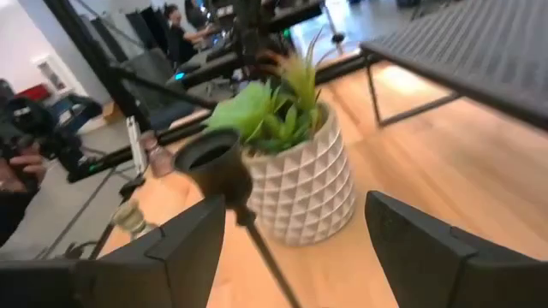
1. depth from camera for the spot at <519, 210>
25.8 centimetres
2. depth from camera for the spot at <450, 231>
7.2 centimetres
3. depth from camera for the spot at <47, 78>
471.9 centimetres
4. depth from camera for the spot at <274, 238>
33.2 centimetres
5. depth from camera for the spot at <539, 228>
24.0 centimetres
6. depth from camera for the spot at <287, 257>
31.3 centimetres
